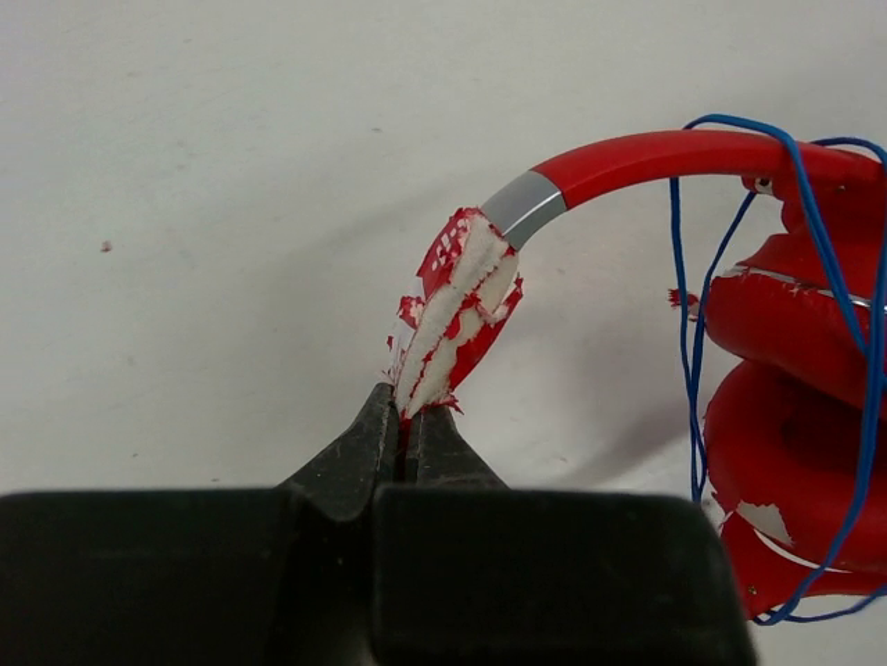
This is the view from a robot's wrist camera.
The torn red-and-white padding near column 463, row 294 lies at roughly eleven centimetres from the camera.
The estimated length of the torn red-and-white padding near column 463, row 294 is five centimetres.
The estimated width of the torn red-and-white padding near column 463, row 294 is two centimetres.
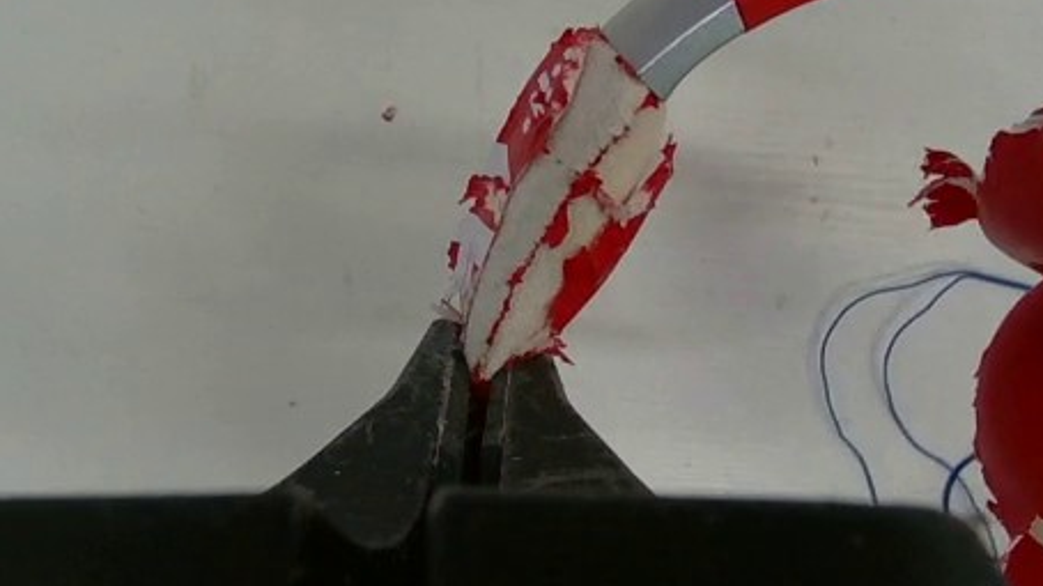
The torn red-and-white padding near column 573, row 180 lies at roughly eleven centimetres from the camera.
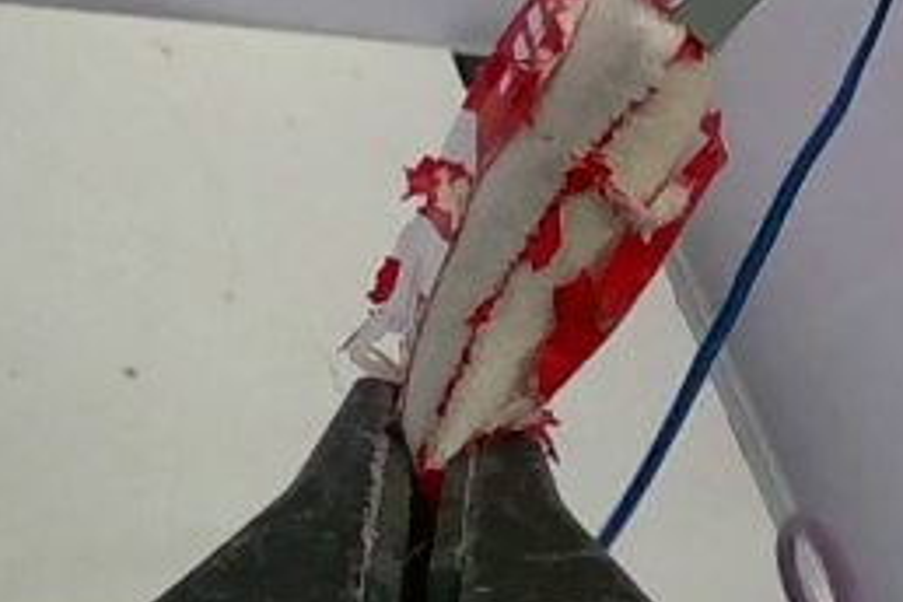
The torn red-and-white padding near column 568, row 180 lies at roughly eleven centimetres from the camera.
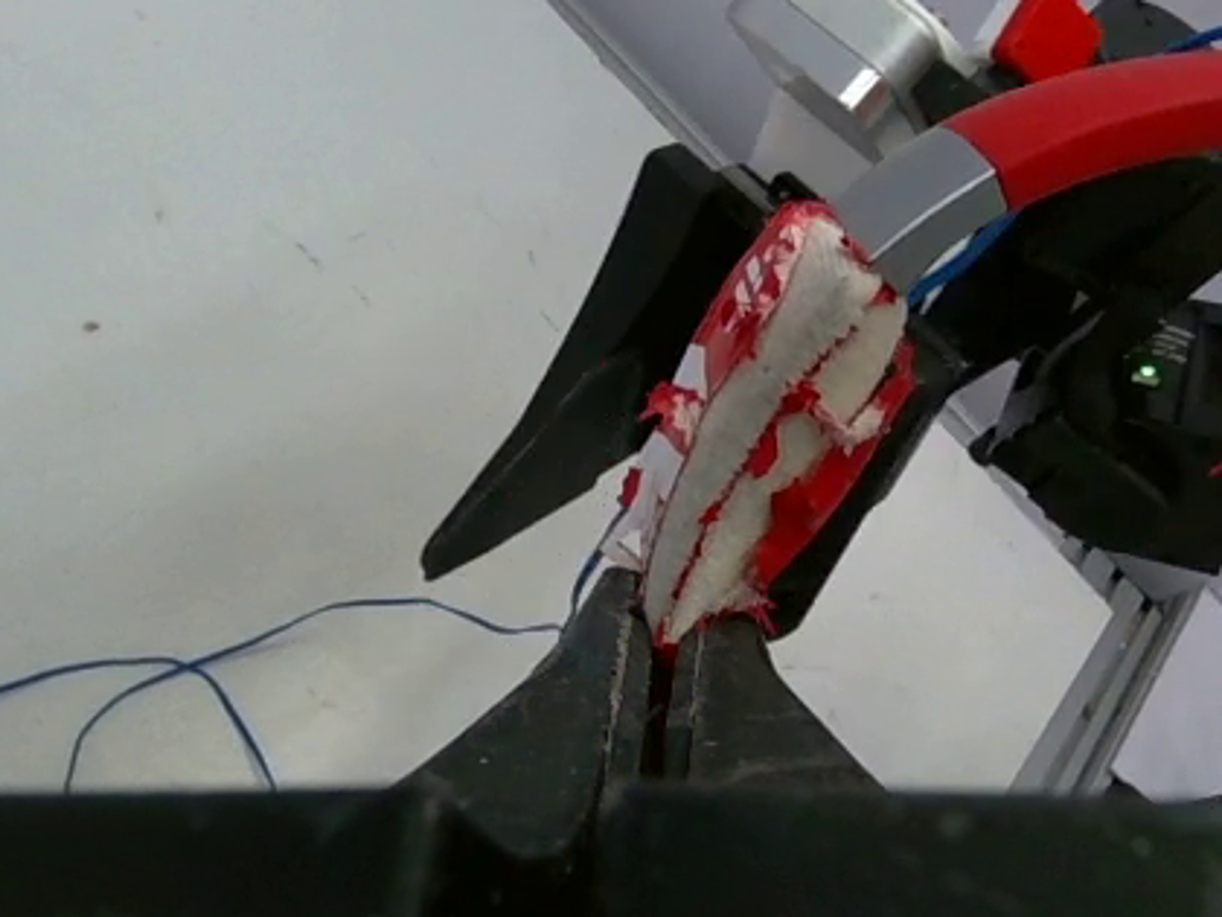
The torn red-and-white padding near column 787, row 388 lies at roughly eleven centimetres from the camera.
